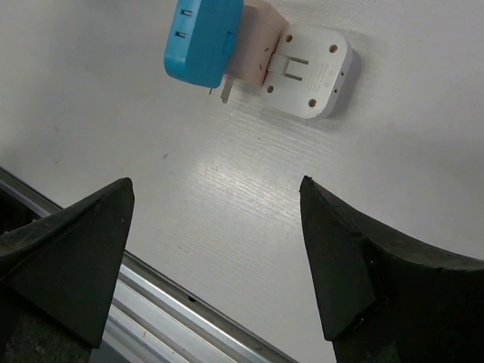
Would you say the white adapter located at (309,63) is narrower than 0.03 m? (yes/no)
no

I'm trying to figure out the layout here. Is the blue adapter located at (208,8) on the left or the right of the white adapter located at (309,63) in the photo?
left

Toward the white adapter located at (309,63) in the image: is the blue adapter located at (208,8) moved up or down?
down

